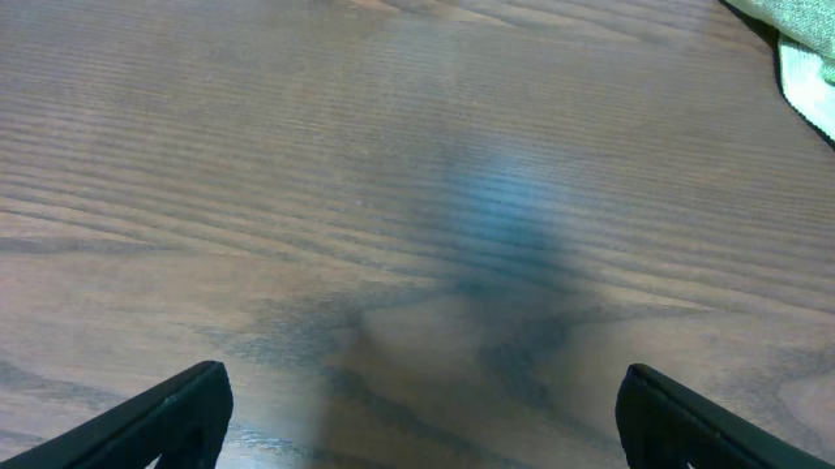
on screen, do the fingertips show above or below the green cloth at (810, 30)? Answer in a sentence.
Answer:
In the shot, the fingertips are below the green cloth at (810, 30).
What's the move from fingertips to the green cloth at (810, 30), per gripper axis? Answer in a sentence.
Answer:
Travel 0.242 metres to the right, 0.072 metres up and 0.220 metres forward.
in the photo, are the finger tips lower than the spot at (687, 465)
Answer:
No.
